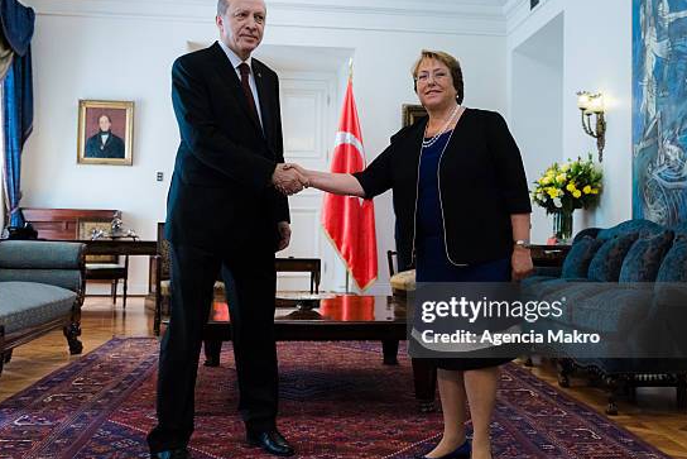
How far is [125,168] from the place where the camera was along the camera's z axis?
7209mm

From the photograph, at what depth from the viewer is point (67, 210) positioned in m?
6.81

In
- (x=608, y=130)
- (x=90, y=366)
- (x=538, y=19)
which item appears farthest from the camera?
(x=538, y=19)

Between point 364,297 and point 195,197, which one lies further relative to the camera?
point 364,297

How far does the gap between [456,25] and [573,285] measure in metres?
4.73

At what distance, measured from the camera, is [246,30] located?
80.0 inches

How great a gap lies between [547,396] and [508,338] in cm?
138

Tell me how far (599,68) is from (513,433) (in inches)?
155

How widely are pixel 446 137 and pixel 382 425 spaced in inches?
46.4

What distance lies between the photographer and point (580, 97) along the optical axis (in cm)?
539

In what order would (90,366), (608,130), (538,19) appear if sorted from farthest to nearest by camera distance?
(538,19), (608,130), (90,366)

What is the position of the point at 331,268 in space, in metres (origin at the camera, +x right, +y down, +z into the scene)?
(-0.14, 0.47, 7.95)

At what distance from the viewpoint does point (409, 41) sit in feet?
24.7

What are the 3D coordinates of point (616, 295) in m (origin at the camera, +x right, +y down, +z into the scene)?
(1.23, 0.29, 3.01)

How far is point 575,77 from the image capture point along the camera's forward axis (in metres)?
6.01

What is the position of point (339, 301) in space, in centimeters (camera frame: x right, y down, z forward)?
(-3, 41, 381)

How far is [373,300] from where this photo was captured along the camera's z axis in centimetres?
390

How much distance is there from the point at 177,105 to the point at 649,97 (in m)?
3.69

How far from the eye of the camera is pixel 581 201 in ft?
17.8

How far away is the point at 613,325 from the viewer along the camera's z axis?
2.88m

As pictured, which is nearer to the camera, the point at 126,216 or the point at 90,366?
the point at 90,366

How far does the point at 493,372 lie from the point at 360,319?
3.77ft
